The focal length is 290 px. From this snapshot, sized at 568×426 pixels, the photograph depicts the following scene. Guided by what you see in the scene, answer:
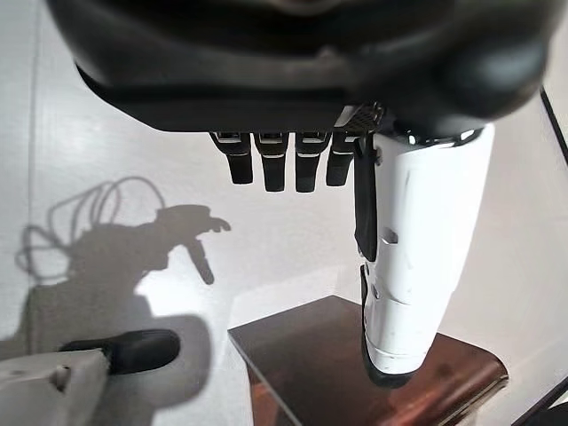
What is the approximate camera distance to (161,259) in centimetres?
53.2

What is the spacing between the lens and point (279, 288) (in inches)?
24.30

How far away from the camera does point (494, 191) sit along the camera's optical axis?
101.1cm

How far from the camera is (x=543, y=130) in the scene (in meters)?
1.242

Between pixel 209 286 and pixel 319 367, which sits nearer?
pixel 319 367

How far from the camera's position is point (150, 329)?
50.3cm

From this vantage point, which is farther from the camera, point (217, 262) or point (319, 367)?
point (217, 262)

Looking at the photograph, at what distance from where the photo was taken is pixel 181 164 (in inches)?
22.83

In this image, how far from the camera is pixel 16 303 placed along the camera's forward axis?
17.15 inches

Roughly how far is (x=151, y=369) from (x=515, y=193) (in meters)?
1.258

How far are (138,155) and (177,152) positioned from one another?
7.1 centimetres

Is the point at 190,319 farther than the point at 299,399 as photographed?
Yes

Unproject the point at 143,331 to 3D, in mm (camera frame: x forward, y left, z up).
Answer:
(498, 256, -212)

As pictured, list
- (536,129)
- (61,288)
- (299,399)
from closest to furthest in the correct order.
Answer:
(299,399)
(61,288)
(536,129)

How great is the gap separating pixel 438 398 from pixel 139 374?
0.456 metres

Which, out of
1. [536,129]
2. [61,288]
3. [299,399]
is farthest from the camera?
[536,129]

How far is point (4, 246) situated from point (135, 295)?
0.204m

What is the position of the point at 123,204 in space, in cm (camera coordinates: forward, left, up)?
(52.3, 30.4, 0.8)

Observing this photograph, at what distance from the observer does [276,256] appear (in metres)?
0.628

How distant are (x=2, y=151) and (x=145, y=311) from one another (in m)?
0.348

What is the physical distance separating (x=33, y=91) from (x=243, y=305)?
0.538 meters

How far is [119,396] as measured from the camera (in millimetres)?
468

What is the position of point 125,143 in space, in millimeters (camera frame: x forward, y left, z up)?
(543, 313, 124)
